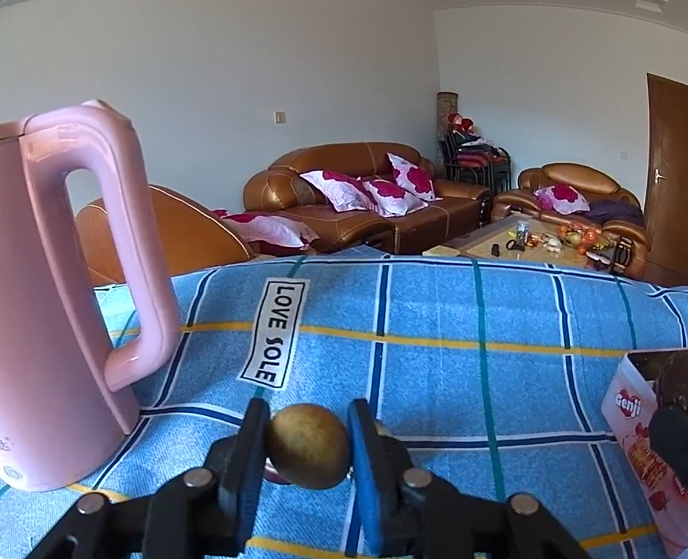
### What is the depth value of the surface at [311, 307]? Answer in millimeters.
274

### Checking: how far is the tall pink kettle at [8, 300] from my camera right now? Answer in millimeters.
121

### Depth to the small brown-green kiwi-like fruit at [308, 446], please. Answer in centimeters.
9.5

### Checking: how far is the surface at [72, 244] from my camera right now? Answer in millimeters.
161

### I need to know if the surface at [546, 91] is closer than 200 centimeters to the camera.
no

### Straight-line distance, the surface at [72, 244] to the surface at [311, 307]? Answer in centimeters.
17.7

